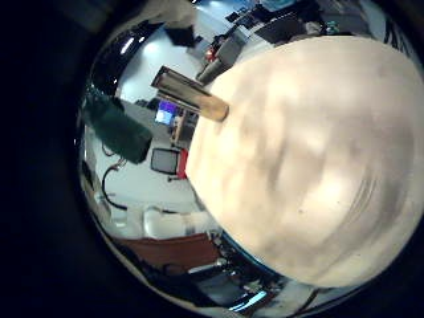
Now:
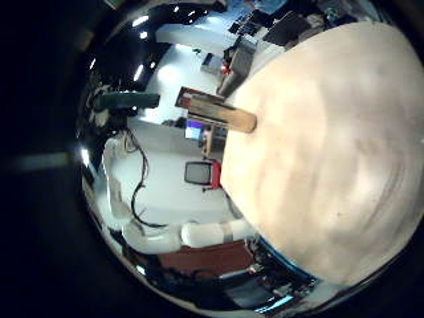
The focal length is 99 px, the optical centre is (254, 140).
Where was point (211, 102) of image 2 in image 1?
[186, 84]
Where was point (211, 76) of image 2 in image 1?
[195, 59]
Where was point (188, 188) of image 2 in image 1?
[154, 177]
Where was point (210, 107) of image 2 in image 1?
[184, 90]
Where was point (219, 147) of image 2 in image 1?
[188, 135]
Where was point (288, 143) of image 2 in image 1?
[256, 137]
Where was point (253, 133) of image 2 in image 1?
[223, 122]
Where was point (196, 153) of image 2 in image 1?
[165, 139]
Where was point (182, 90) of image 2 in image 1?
[161, 70]
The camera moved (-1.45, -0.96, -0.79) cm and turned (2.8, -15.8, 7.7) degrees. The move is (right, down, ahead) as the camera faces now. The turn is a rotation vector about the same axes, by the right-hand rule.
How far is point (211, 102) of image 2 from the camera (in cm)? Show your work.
Same point in image 1: (186, 84)
Lens distortion: too large to triangulate
Depth ≈ 33.2 cm
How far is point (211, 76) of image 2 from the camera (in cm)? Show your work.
Same point in image 1: (195, 59)
Lens distortion: too large to triangulate
Depth ≈ 359.1 cm
